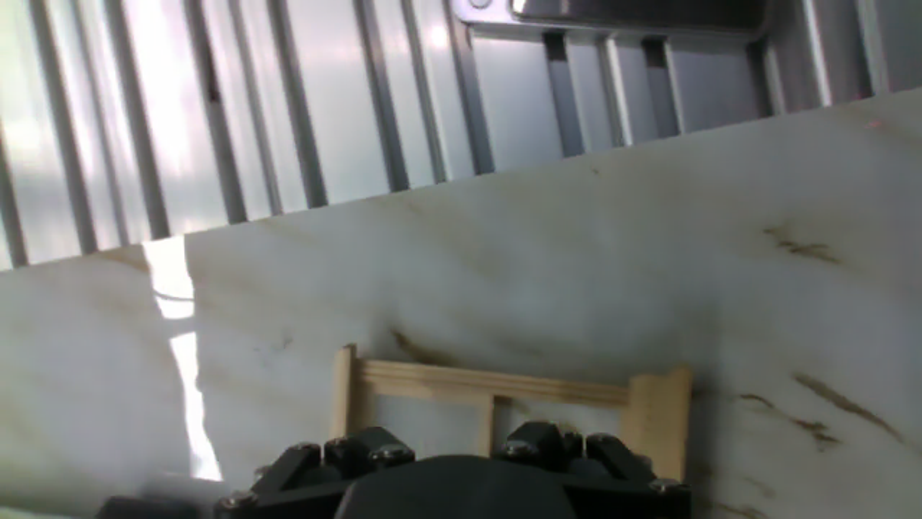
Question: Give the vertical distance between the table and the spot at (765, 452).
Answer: ~0.0 cm

